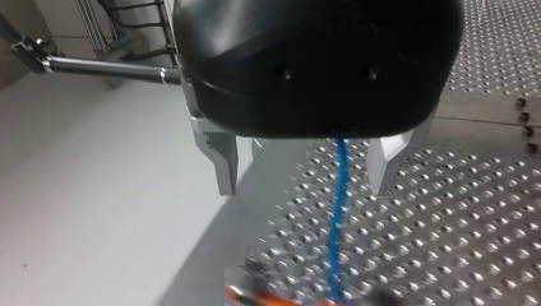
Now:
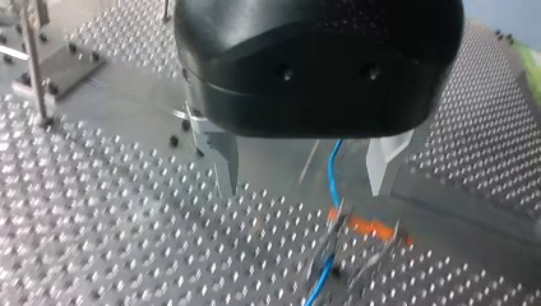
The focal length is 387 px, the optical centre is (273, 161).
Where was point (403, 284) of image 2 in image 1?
out of view
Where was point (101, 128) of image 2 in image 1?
[448, 150]
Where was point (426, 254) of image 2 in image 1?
out of view
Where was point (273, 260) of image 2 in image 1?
out of view
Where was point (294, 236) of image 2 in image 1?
out of view
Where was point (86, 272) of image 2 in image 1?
out of view
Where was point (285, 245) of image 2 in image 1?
out of view
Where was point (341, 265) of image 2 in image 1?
out of view
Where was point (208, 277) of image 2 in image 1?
out of view
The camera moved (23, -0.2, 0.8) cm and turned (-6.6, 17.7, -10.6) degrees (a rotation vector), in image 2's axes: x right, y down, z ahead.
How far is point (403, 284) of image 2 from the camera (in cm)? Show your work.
In image 1: out of view, so can't triangulate
Depth: about 36.4 cm
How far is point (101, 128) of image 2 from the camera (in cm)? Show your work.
In image 1: (448, 150)
Lens distortion: small
Corrected for the turn = (448, 150) rotated by (6.6, -17.7, 10.6) degrees = (322, 127)
Disparity in x = 322 - 101 = 221 px
Pixels from centre = 322 - 273 = 49 px
Depth = (focal length * move right - pixels from centre * move ahead) / disparity = (387 * 23 - 49 * 0.8) / 221 = (8901 - 39.2) / 221 = 8861.8 / 221 = 40.1 cm
